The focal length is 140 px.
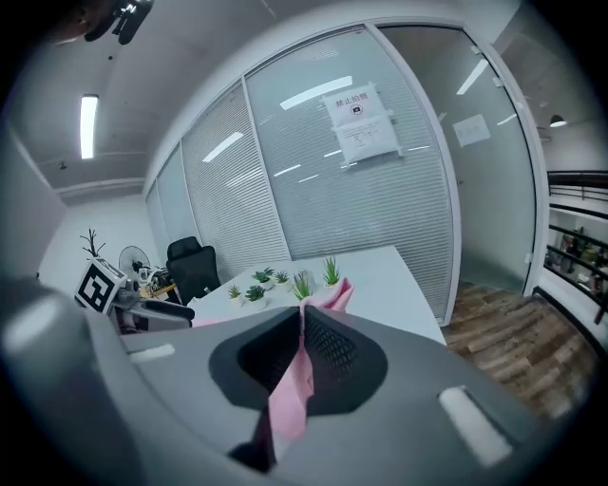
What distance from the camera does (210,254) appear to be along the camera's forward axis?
50.09 inches

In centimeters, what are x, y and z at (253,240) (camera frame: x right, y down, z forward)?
(-42.0, 2.8, 114.6)

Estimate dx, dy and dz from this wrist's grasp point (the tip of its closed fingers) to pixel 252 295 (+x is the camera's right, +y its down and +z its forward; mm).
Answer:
(-178, 156, 368)

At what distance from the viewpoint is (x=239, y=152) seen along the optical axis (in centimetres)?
98.8

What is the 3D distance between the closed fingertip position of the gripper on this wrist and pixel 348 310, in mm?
326

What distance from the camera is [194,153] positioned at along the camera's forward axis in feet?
3.93

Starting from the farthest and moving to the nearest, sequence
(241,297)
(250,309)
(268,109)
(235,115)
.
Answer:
(235,115)
(268,109)
(241,297)
(250,309)

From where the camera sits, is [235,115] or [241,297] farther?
[235,115]

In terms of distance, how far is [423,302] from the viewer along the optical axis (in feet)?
0.94

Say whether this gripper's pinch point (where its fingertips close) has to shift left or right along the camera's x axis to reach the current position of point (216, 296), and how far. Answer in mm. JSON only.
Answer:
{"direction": "left", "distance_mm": 469}

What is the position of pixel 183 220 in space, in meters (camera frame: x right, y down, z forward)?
(-1.553, -0.213, 1.533)

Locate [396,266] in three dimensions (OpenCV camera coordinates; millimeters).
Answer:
(363, 114, 503)

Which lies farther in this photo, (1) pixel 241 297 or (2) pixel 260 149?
(2) pixel 260 149

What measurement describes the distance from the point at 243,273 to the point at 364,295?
33.33 inches

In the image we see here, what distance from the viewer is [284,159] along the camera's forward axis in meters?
0.89

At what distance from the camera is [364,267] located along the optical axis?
1.937 feet

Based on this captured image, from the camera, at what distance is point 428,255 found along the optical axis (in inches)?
27.86

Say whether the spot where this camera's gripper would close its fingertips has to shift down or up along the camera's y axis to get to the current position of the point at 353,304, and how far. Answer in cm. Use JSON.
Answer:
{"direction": "down", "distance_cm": 14.3}

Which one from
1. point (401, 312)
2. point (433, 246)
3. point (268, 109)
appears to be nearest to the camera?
point (401, 312)

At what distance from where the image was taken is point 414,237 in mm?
721

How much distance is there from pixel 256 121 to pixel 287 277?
1115 mm

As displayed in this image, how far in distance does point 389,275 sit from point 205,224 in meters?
1.64

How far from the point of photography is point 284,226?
3.328ft

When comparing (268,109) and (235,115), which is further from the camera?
(235,115)

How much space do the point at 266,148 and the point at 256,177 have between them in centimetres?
22.0

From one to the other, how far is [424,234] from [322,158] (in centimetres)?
75.9

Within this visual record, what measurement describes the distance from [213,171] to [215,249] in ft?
2.58
